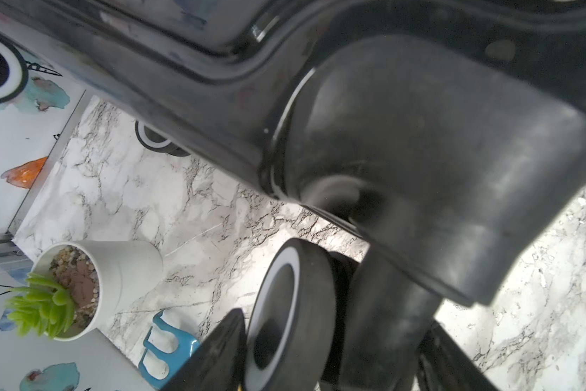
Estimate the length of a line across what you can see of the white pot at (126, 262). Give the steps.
Physical size ~ 7.7 cm
Opposite edges: (88, 240), (113, 314)
Size in the image = sqrt((113 - 88)**2 + (314 - 240)**2) = 78 px
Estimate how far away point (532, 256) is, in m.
0.255
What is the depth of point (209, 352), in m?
0.069
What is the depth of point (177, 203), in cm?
31.6
